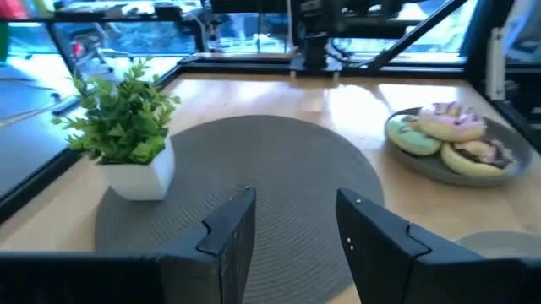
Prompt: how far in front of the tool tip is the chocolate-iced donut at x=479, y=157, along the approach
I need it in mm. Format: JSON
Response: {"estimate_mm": 241}

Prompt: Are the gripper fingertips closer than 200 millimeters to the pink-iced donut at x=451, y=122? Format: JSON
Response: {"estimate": false}

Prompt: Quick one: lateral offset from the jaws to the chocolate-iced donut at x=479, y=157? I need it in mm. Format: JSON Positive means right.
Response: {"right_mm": 263}

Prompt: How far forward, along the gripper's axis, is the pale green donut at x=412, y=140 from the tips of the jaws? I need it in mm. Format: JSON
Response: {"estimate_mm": 282}

